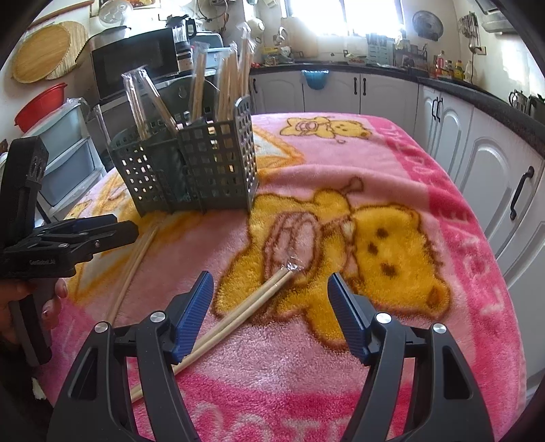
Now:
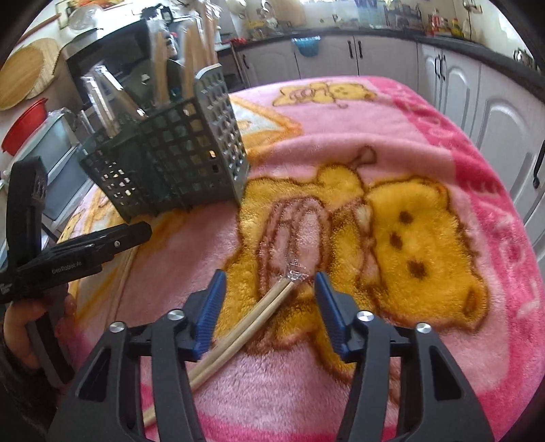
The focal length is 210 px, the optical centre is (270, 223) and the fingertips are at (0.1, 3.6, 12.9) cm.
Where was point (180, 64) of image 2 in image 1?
[215, 87]
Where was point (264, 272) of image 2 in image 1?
[268, 263]
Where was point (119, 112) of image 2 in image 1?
[149, 115]
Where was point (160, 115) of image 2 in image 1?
[200, 128]
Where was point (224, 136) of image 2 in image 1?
[246, 155]
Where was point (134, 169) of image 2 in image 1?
[162, 169]
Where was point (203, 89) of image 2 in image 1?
[238, 115]
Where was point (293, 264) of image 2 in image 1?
[293, 258]
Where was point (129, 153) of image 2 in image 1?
[160, 154]
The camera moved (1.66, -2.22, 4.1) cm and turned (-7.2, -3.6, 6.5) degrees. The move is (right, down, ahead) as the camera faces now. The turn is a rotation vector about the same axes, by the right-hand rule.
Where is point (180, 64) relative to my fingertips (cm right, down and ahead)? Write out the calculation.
Match in image 1: (215, 87)
Lens distortion: too large to triangulate
Depth by eye ≈ 14.8 cm
Right of the camera ≈ -8.9 cm
Down from the camera ≈ -15.9 cm
Offset = (right, down, depth) - fingertips = (-8.9, -15.9, 14.8) - (0.1, 3.6, 12.9) = (-9.0, -19.5, 1.9) cm
Between the fingers? no
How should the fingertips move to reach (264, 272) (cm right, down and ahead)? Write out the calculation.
Match in image 1: (268, 263)
Lens distortion: small
With the camera's turn undone = (268, 263) rotated by (7.2, 3.6, -6.5) degrees = (284, 235)
Shift in y = 235 - 272 = -37 px
Pixels from centre = 235 - 223 = 12 px
Depth = (focal length * move down - pixels from centre * move ahead) / shift = (210 * (-2.22) - 12 * 4.1) / (-37) = (-466.2 - 49.2) / (-37) = -515.4 / (-37) = 13.9 cm
Right of the camera = (x - centre x) * depth / focal length = (264 - 270) * 13.9 / 210 = -0.4 cm
Down from the camera = (y - centre y) * depth / focal length = (272 - 223) * 13.9 / 210 = 3.2 cm
Offset = (right, down, depth) - fingertips = (-0.4, 3.2, 13.9) - (0.1, 3.6, 12.9) = (-0.5, -0.4, 1.0) cm
Between the fingers? maybe
